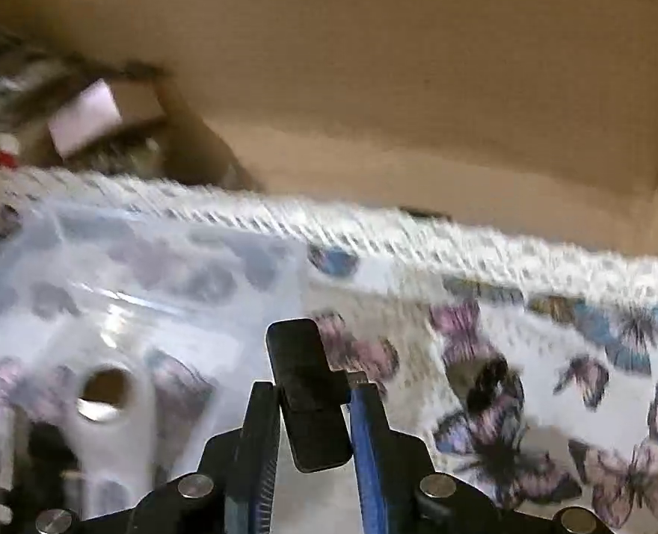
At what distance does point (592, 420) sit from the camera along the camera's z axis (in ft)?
0.714

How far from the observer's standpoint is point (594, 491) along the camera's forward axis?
0.185 meters

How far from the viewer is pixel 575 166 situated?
12.90 inches

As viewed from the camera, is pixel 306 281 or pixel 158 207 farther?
pixel 158 207

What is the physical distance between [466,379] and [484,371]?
1.2 cm

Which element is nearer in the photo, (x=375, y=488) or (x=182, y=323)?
(x=375, y=488)

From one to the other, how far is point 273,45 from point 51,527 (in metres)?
0.343

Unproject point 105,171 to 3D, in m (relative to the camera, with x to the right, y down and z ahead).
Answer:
(-0.169, -0.075, 0.319)

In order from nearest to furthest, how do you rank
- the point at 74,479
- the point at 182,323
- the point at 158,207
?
the point at 74,479 → the point at 182,323 → the point at 158,207

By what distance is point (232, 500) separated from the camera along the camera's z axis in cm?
7.3

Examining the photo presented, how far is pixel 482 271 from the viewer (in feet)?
0.986

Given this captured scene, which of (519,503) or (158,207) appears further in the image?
(158,207)

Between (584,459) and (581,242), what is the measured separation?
0.223 m

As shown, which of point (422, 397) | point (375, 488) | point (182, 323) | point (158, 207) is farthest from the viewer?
point (158, 207)

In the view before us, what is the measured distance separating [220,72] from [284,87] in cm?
5.6

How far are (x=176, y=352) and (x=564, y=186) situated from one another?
1.039 feet

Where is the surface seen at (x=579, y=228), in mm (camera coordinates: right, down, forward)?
(216, -35, 357)

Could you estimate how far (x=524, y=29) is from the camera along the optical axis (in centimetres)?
27.5

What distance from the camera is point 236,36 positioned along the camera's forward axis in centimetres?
32.5

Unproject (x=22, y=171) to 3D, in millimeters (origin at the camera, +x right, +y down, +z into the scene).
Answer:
(-248, -81, 311)

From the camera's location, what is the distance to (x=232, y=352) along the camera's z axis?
0.825 feet

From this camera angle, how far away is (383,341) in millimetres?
262

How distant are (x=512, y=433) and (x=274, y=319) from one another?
5.90 inches
